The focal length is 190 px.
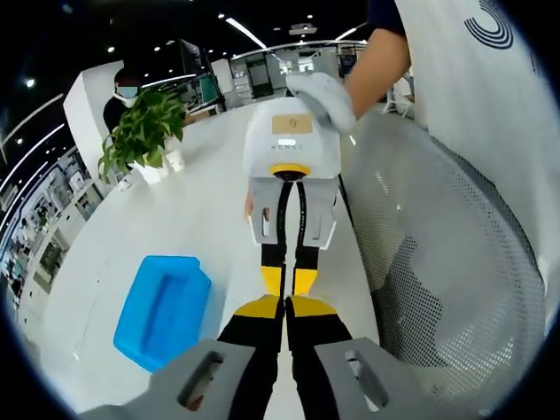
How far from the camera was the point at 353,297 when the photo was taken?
19.7 cm

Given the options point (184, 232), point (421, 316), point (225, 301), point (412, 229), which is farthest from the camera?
point (184, 232)

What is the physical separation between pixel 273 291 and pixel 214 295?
4.54 inches

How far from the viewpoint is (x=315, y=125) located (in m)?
0.103

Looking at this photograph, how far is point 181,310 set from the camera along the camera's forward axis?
0.172 meters

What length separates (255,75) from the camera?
482.3cm

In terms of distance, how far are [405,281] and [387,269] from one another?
1.30 inches

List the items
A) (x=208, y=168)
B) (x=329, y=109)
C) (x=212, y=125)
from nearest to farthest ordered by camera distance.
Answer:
(x=329, y=109) → (x=208, y=168) → (x=212, y=125)

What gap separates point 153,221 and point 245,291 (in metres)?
0.344

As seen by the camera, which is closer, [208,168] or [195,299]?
[195,299]

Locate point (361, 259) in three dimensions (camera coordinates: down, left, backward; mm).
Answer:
(67, -112, -234)

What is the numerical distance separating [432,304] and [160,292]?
0.380 m

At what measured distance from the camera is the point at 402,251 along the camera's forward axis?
0.202 metres

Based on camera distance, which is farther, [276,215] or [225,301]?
[225,301]

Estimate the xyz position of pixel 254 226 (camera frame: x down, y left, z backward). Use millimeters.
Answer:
(15, 24, -174)

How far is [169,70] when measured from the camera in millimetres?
3539

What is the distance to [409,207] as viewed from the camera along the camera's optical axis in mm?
206

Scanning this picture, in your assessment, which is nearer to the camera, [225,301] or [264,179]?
[264,179]

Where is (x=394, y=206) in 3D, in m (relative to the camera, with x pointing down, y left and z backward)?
(-0.005, -0.165, -0.234)

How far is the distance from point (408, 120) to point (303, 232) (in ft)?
0.731

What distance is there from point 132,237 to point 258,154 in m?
0.477

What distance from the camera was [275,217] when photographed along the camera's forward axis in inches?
6.73

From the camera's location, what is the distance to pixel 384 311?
0.179 m
